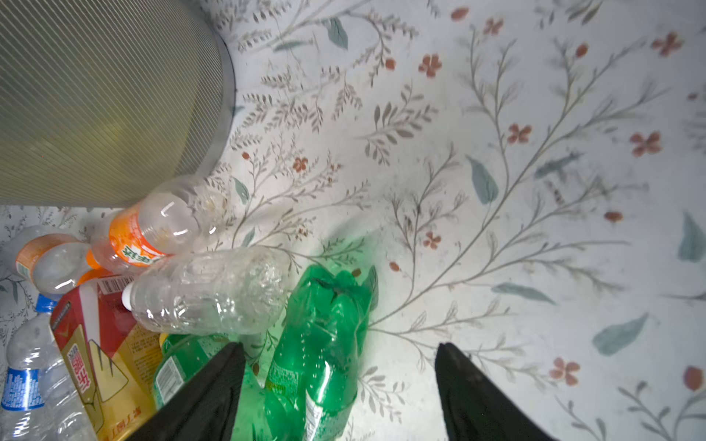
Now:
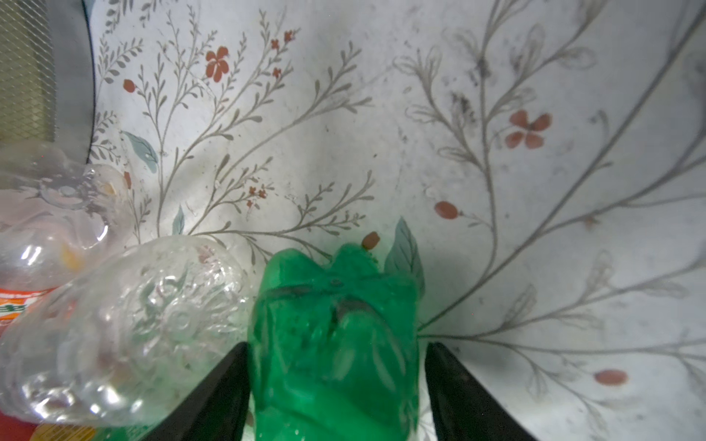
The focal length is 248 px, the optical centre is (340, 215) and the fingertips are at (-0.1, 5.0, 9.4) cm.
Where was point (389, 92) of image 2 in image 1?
[379, 206]
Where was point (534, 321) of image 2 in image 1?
[424, 330]
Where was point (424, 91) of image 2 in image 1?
[394, 211]
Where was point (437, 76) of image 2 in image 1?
[400, 207]
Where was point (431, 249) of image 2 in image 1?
[384, 283]
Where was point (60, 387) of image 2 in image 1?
[201, 303]
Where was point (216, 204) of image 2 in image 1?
[277, 232]
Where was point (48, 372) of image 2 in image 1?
[188, 294]
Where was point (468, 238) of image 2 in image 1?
[401, 282]
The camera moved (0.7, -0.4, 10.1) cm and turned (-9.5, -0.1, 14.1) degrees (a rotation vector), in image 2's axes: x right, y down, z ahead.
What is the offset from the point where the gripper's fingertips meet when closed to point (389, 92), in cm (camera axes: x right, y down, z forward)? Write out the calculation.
Same point in image 1: (379, 206)
Lens distortion: small, but non-square pixels can throw off triangulation
Depth by eye ≈ 9.0 cm
Right of the camera ≈ 1.8 cm
Down from the camera ≈ -4.2 cm
From the fingertips = (right, down, depth) − fingertips = (1.8, -4.2, 9.0) − (-0.1, 5.0, 9.4) = (1.9, -9.2, -0.4) cm
Between the fingers? no
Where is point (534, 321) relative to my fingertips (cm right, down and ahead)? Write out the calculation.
Same point in image 1: (424, 330)
Lens distortion: small
Without the rotation = (424, 330) rotated by (9.5, 0.1, -14.1) degrees = (439, 262)
Disparity in x = 439 − 534 = -95 px
Pixels from centre = 439 − 340 = 99 px
Depth = (focal length × move right − pixels from centre × move ahead) / disparity = (248 × 0.7 − 99 × 10.1) / (-95) = (173.6 − 999.9) / (-95) = -826.3 / (-95) = 8.7 cm
Right of the camera ≈ 6.8 cm
Down from the camera ≈ 3.5 cm
From the fingertips = (right, down, depth) − fingertips = (6.8, 3.5, 8.7) − (-0.1, 5.0, 9.4) = (6.9, -1.5, -0.7) cm
Between the fingers? no
